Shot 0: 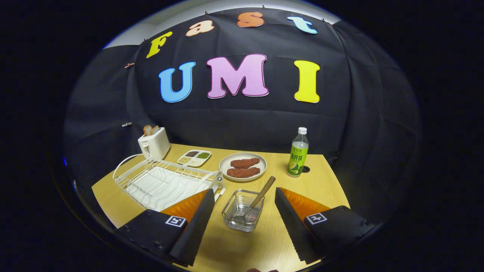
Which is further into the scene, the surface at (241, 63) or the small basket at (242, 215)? surface at (241, 63)
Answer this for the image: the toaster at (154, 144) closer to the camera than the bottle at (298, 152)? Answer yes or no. No
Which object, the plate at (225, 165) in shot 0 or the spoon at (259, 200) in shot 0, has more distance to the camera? plate
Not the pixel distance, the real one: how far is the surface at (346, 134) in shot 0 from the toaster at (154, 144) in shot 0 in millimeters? 1140
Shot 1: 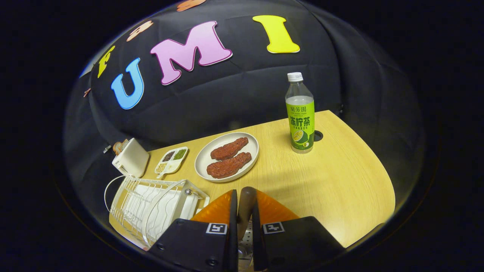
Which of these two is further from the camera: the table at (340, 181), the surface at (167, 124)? surface at (167, 124)
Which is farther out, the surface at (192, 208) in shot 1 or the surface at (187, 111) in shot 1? surface at (187, 111) in shot 1
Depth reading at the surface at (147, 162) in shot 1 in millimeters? 517
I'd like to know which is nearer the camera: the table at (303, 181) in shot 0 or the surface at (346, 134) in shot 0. table at (303, 181) in shot 0
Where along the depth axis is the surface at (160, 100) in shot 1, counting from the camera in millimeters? 464
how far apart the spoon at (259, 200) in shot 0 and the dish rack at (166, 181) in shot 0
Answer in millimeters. 389
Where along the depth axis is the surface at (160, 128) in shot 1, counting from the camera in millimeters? 559
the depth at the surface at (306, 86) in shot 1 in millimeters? 463
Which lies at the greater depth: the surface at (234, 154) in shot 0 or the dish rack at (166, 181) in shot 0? surface at (234, 154) in shot 0
